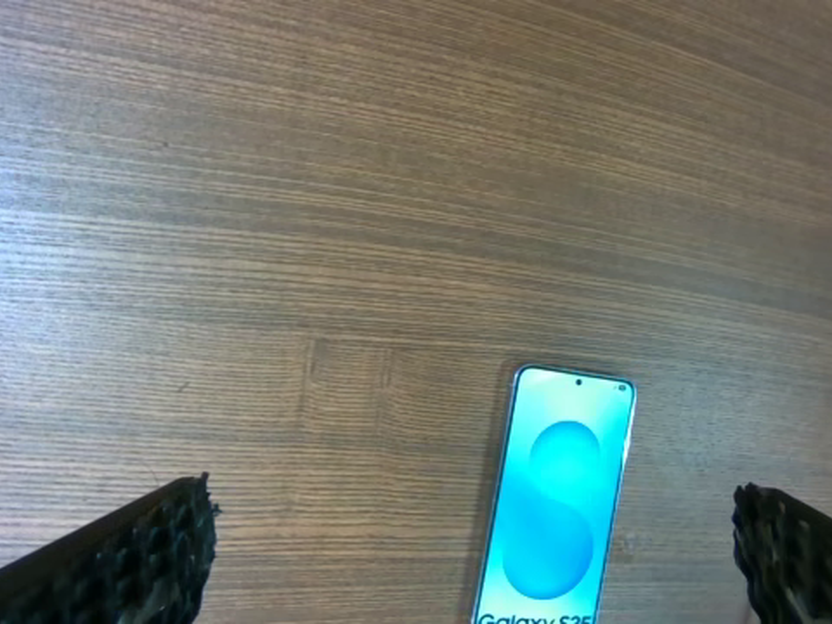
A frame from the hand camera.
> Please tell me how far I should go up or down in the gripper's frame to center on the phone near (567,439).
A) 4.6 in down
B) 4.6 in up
A
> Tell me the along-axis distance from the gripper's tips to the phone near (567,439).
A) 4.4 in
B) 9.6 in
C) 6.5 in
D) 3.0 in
C
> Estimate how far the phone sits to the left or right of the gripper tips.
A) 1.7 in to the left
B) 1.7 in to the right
B
